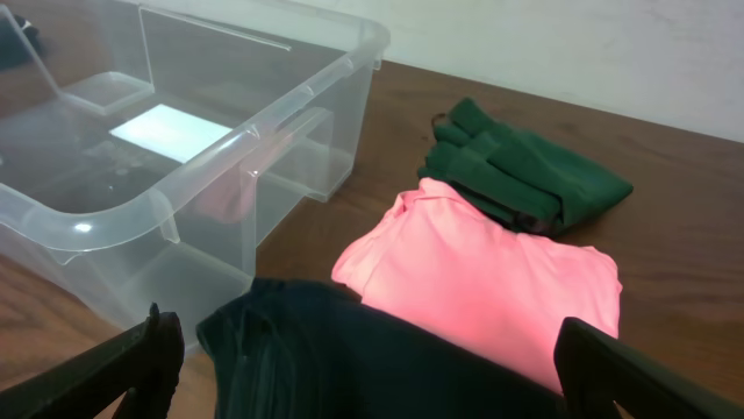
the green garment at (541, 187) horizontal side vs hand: Right.
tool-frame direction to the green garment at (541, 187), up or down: Down.
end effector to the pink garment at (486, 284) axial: 13.8 centimetres.
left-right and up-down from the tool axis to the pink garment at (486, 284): 7.8 centimetres right, 8.1 centimetres down.
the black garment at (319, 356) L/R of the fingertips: Left.
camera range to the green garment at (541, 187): 28.0 centimetres.
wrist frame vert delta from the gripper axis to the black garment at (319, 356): 8.7 centimetres down.
